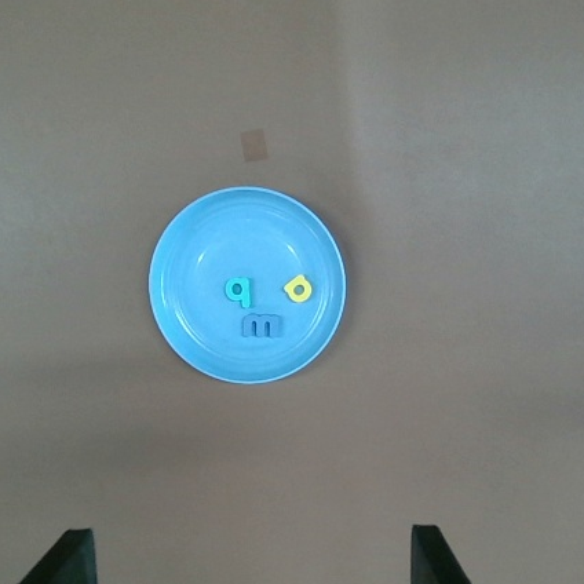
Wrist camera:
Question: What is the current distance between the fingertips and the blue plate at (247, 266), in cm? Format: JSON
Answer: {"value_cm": 41}

